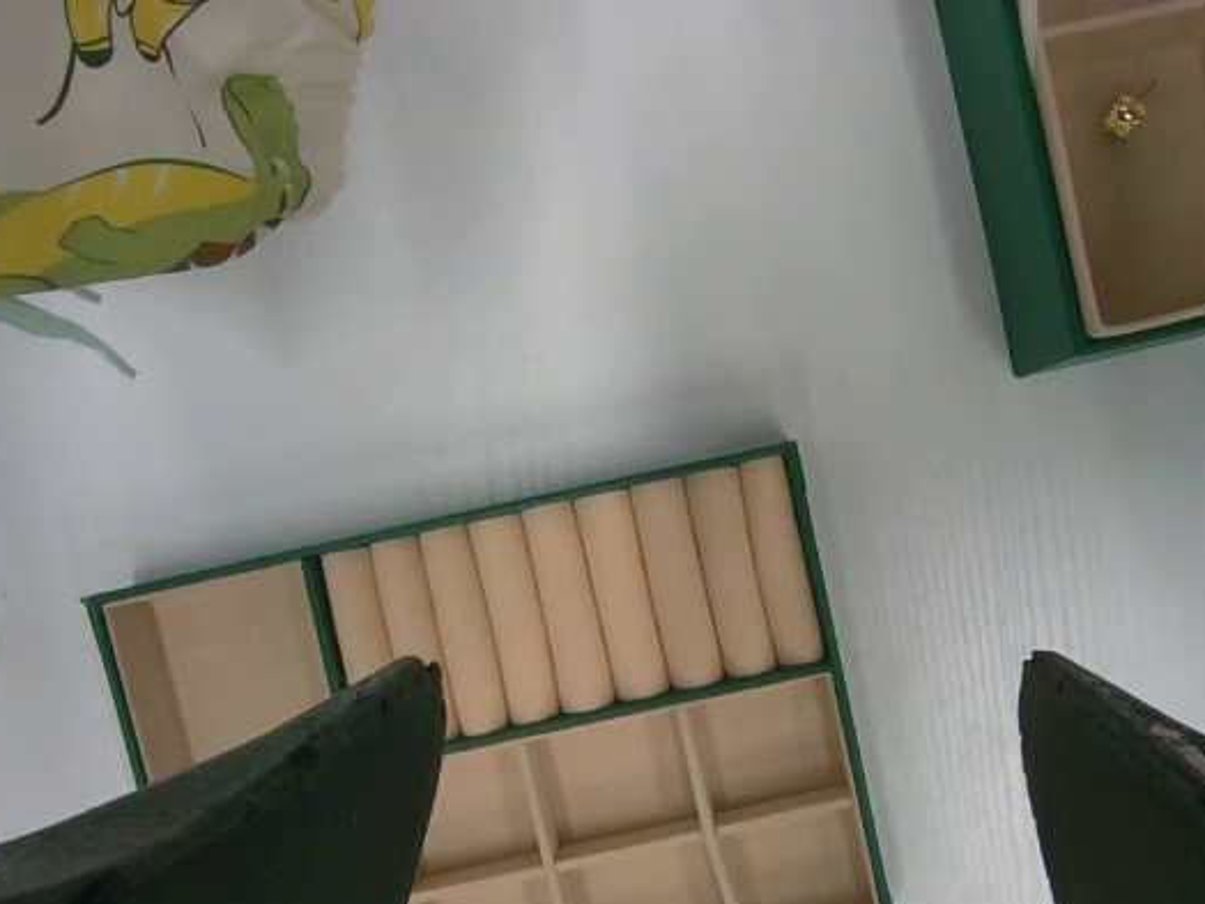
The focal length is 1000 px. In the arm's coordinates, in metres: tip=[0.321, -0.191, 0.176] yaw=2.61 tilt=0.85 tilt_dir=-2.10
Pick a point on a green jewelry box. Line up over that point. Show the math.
Green jewelry box: pixel (654, 845)
Going straight down, the gripper lands at: (734, 602)
Offset right in the image ≈ -0.025 m
Offset up in the image ≈ -0.074 m
Image right, in the arm's axes = (cos(yaw), sin(yaw)) = (cos(2.61), sin(2.61)) = (-0.862, 0.507)
Image up, in the arm's axes = (-sin(yaw), cos(yaw)) = (-0.507, -0.862)
Move = offset right * image right + offset up * image up = -0.025 * (-0.862, 0.507) + (-0.074) * (-0.507, -0.862) = (0.059, 0.051) m
Goal = tip + move = (0.321, -0.191) + (0.059, 0.051) = (0.380, -0.140) m
Distance to move = sqrt(0.059^2 + 0.051^2) = 0.078 m
Already lined up (within 0.02 m)? 0.078 >= 0.02, so no
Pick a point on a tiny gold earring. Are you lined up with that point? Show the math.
Tiny gold earring: pixel (1127, 113)
Going straight down, the gripper lands at: (734, 602)
Offset right in the image ≈ 0.119 m
Offset up in the image ≈ 0.145 m
Image right, in the arm's axes = (cos(yaw), sin(yaw)) = (cos(2.61), sin(2.61)) = (-0.862, 0.507)
Image up, in the arm's axes = (-sin(yaw), cos(yaw)) = (-0.507, -0.862)
Move = offset right * image right + offset up * image up = 0.119 * (-0.862, 0.507) + 0.145 * (-0.507, -0.862) = (-0.176, -0.065) m
Goal = tip + move = (0.321, -0.191) + (-0.176, -0.065) = (0.145, -0.256) m
Distance to move = sqrt((-0.176)^2 + (-0.065)^2) = 0.188 m
Lined up (within 0.02 m)? 0.188 >= 0.02, so no
